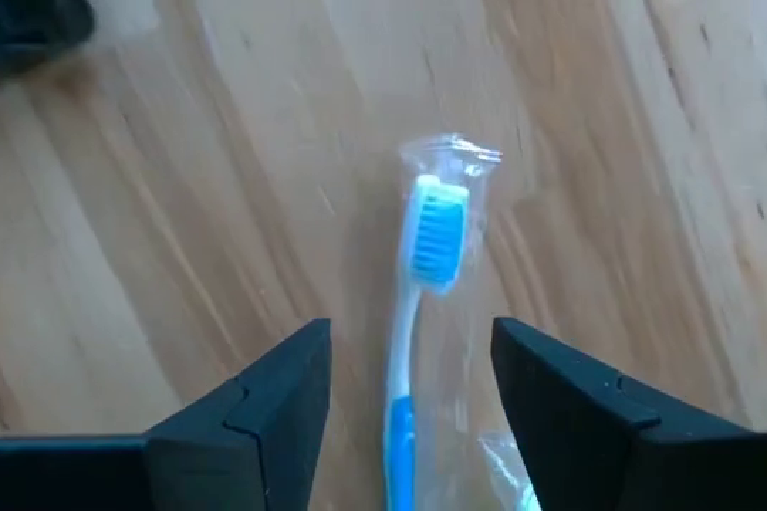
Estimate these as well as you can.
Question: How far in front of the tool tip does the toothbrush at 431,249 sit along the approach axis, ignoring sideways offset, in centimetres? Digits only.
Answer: 2.5

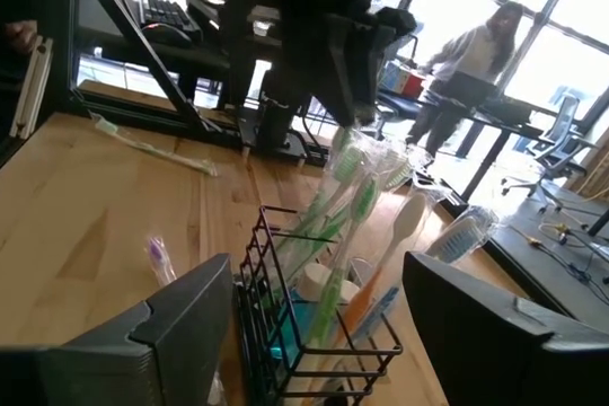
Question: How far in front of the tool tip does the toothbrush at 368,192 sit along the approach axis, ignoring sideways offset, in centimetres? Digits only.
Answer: 11.1

